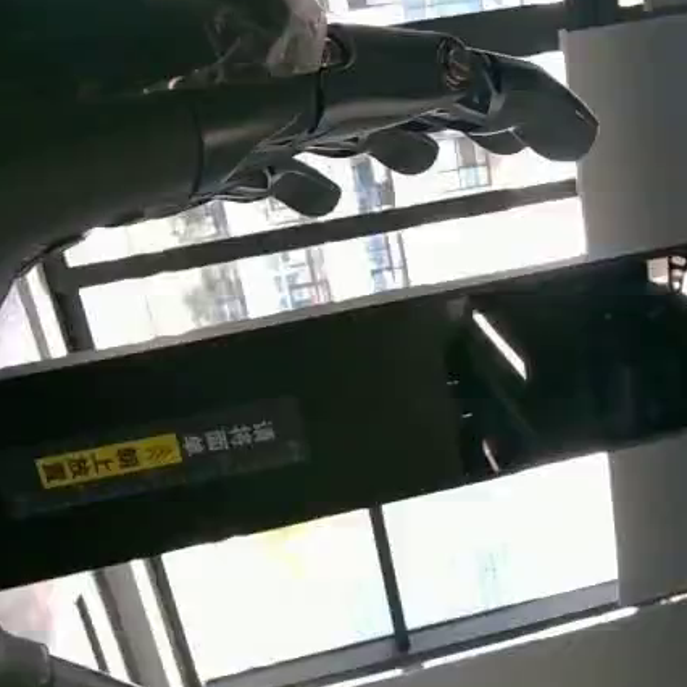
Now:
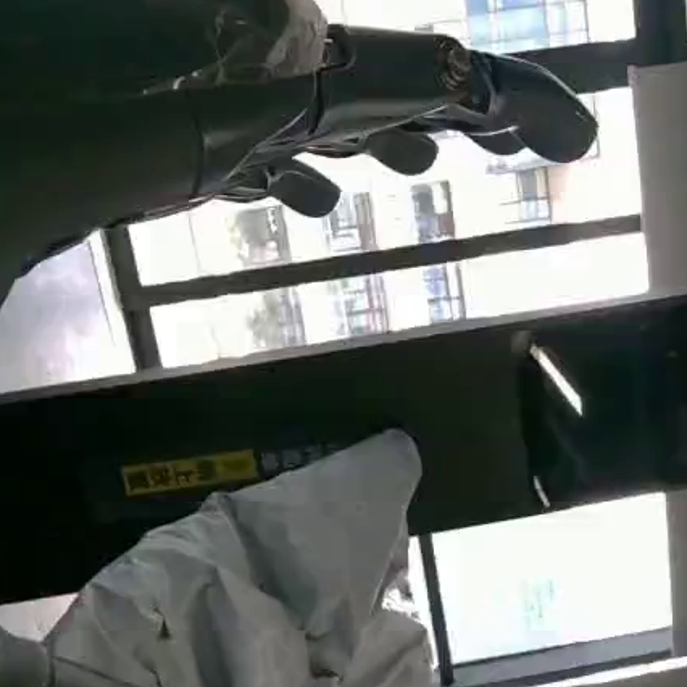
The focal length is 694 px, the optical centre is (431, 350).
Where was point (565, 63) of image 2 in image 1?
[499, 27]
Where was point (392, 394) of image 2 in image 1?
[330, 367]
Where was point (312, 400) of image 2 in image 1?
[248, 378]
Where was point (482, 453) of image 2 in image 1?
[424, 423]
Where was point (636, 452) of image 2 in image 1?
[574, 414]
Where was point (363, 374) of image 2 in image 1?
[300, 349]
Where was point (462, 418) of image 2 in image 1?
[401, 389]
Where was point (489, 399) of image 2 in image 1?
[428, 368]
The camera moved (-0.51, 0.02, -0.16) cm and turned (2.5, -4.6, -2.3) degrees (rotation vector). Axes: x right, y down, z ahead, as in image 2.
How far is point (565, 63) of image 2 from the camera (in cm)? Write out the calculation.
Same point in image 1: (499, 27)
Lens distortion: small
Corrected for the turn = (499, 27) rotated by (-2.5, 4.6, 2.3) degrees = (566, 64)
Disparity in x = 566 - 565 = 1 px, too small to triangulate
Depth by eye ≈ 226.7 cm
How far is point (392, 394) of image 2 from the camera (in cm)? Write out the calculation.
Same point in image 1: (330, 367)
Lens distortion: small
Corrected for the turn = (330, 367) rotated by (-2.5, 4.6, 2.3) degrees = (385, 394)
Disparity in x = 385 - 392 = -7 px, too small to triangulate
Depth by eye ≈ 47.0 cm
